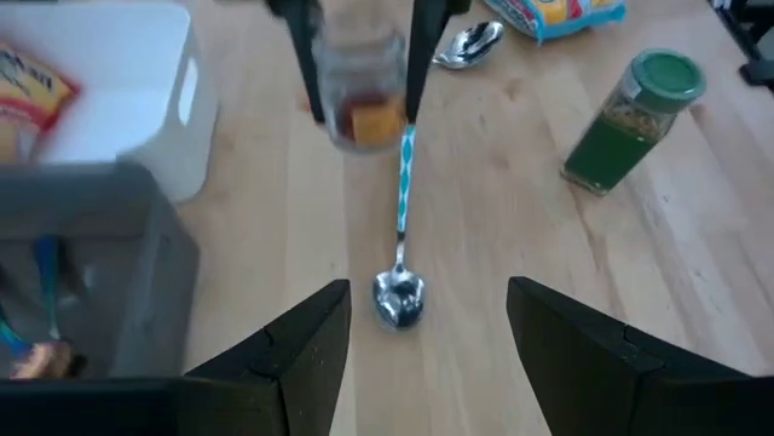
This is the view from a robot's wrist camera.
> In terms of the image's left and right, which way does the jar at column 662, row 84 go to reach the white bin at column 122, row 46?
Left
> Which vertical direction in image space decreases the gripper's distance from the jar?
Up
